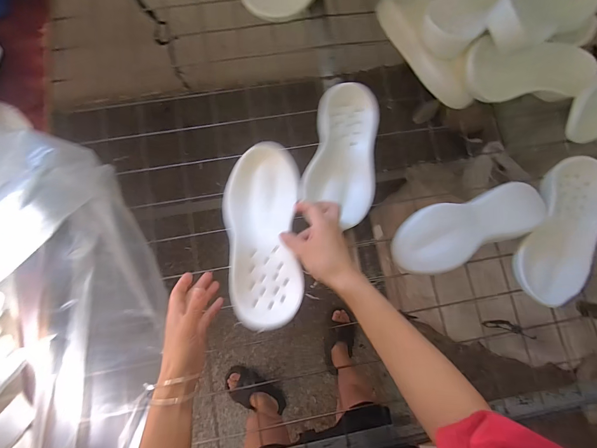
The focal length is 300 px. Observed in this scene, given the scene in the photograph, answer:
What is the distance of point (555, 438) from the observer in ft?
4.113

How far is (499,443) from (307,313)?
1.035 meters

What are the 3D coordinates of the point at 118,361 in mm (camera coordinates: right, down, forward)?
(-288, 219, 482)

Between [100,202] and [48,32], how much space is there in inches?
13.26

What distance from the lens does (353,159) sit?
51.5cm

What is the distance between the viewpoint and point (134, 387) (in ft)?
1.558

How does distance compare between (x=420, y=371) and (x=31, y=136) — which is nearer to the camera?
(x=420, y=371)

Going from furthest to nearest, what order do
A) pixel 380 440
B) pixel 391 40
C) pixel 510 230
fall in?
pixel 391 40
pixel 510 230
pixel 380 440

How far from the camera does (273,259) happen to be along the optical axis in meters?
0.439

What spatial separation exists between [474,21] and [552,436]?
1.629 meters

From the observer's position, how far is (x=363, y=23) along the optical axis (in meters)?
0.609

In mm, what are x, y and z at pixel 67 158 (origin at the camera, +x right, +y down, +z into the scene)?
(-321, -91, 419)

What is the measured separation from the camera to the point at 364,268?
53.8 centimetres

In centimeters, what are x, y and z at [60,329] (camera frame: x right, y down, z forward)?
(-37.4, 16.6, 47.4)

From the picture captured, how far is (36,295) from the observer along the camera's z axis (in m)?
0.455

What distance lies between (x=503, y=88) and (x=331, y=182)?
36.3cm

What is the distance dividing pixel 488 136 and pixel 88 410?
1.277 metres

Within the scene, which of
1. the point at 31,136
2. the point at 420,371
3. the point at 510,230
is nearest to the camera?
the point at 420,371

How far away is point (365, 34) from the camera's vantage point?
60.6 cm

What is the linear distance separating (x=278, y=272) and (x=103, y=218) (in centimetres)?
30.1

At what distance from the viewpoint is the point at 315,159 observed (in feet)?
1.597

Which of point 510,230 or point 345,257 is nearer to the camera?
point 345,257

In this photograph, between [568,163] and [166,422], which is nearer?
[166,422]
